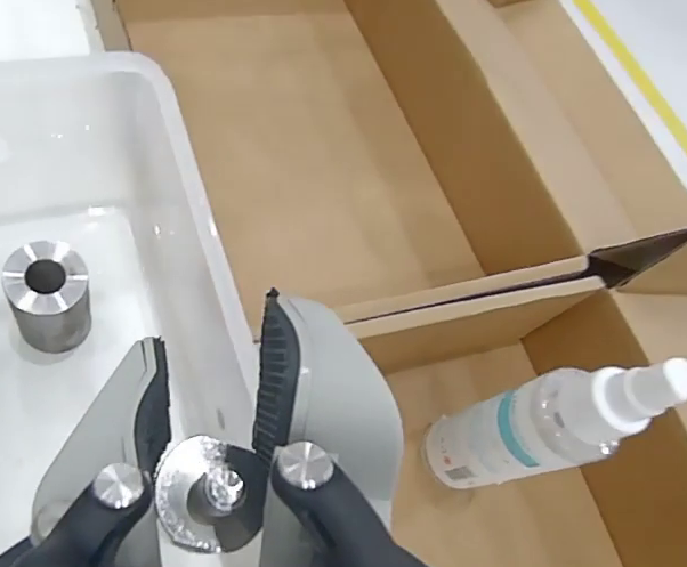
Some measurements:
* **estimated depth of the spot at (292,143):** 382 mm
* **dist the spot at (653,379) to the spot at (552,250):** 146 mm
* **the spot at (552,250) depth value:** 343 mm
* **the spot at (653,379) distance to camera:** 206 mm
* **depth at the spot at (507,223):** 367 mm
